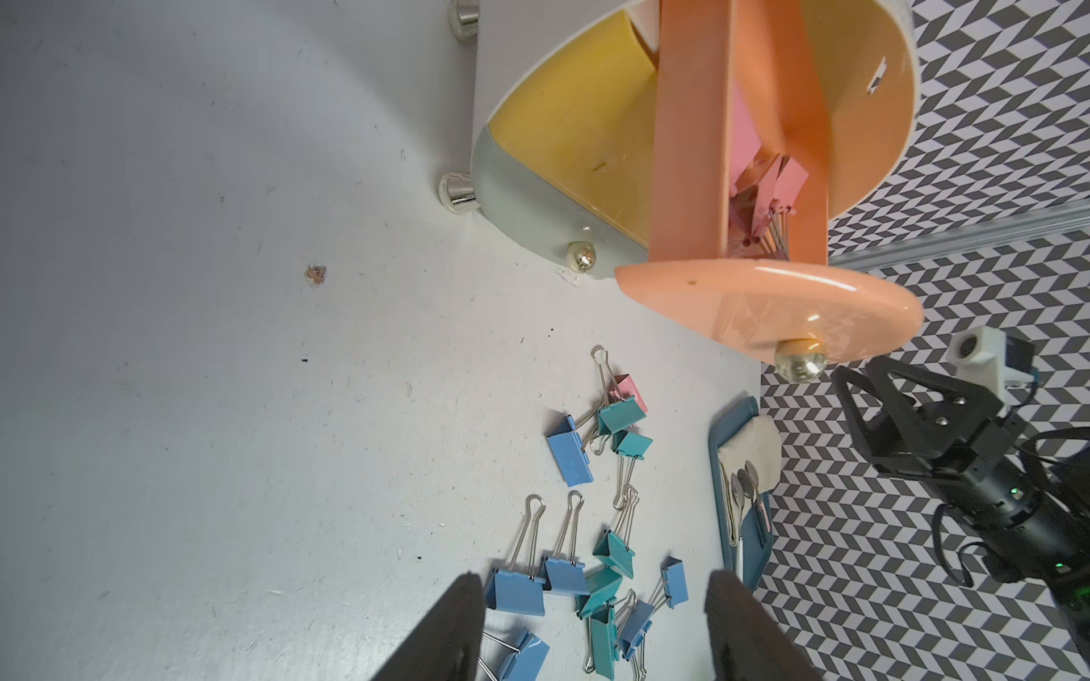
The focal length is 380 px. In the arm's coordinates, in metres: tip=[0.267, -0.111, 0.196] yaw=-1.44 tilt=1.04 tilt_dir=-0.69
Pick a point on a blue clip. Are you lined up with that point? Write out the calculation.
Blue clip: pixel (565, 443)
Spot straight below the gripper: (321, 499)
Gap right in the picture ≈ 0.179 m
Gap up in the picture ≈ 0.024 m
Picture right, in the arm's axes = (cos(yaw), sin(yaw)) = (cos(-1.44), sin(-1.44)) = (0.130, -0.991)
Picture up, in the arm's axes = (-sin(yaw), cos(yaw)) = (0.991, 0.130)
Move = gap right · picture right + gap up · picture up = 0.179 · (0.130, -0.991) + 0.024 · (0.991, 0.130) = (0.047, -0.174) m
Goal = tip + move = (0.267, -0.111) + (0.047, -0.174) = (0.314, -0.285) m
Length of the move = √(0.047² + (-0.174)²) = 0.180 m
Lined up (within 0.02 m)? 0.180 ≥ 0.02, so no
